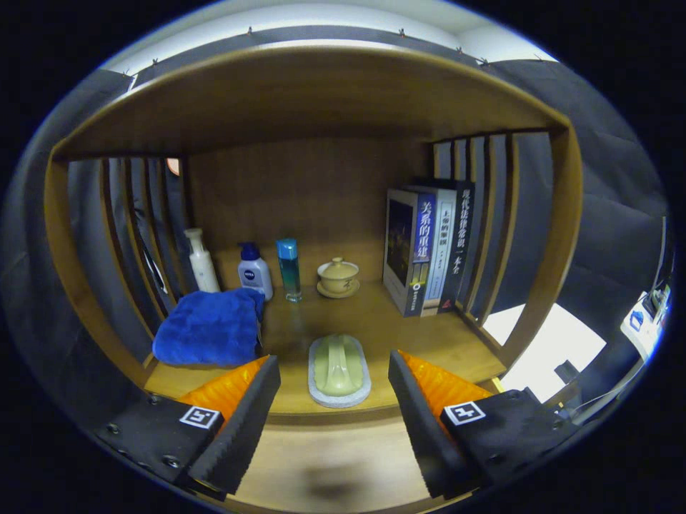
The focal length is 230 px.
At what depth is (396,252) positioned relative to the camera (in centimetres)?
45.0

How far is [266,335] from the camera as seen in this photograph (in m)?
0.363

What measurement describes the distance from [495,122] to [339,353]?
0.397 metres

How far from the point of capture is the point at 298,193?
0.467 meters

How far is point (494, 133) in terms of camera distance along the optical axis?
9.69 inches

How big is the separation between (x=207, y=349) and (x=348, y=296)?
0.313 meters

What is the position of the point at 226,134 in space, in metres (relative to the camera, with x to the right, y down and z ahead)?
(-0.184, -0.231, 0.294)

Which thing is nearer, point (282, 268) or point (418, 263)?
point (418, 263)

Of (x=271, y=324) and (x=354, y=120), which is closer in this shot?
(x=354, y=120)

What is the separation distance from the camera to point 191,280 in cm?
41.8

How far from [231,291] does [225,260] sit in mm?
133

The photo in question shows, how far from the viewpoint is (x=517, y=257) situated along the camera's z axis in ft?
2.995

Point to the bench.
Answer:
(371, 321)

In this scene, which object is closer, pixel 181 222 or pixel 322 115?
pixel 322 115

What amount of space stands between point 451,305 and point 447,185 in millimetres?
252

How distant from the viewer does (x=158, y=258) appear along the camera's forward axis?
1.026 feet

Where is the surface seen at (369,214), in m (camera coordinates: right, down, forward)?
(0.057, -0.107, 0.503)

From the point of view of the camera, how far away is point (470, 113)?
202mm
